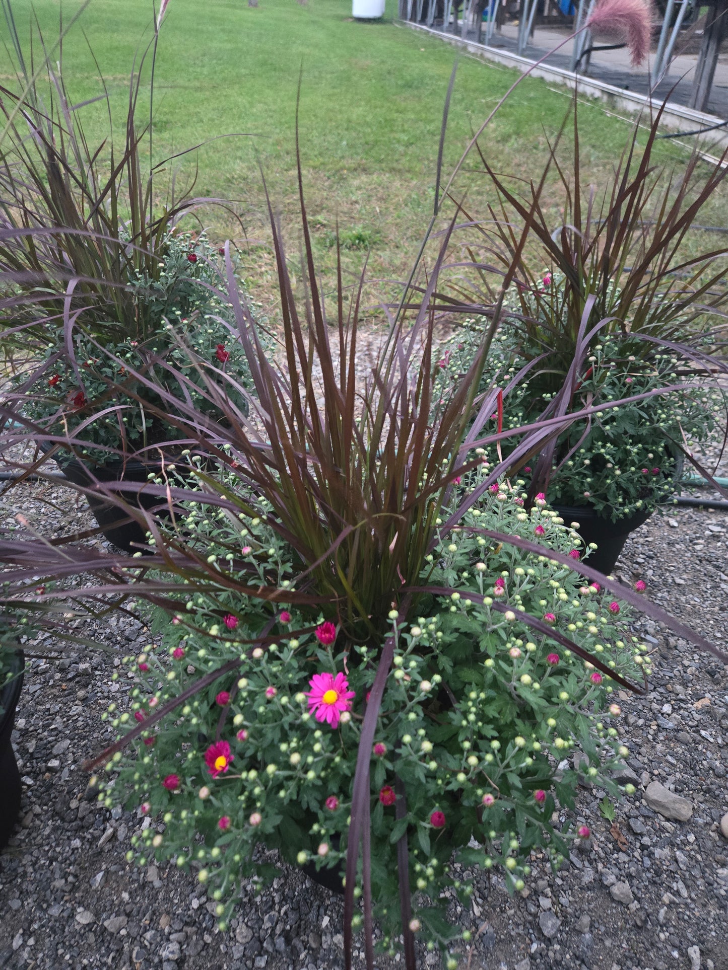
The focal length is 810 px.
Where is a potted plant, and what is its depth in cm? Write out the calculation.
Location: (426, 733)
Edges: (100, 784), (648, 660)
Apparent size = √((648 − 100)² + (784 − 660)²) = 562 px
Actual size ≈ 61.5 cm
Distance = focal length × actual size / apparent size = 810 × 61.5 / 562 = 88.6 cm
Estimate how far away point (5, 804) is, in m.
1.090
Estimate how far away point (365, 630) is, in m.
0.978
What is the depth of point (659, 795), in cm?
117.4
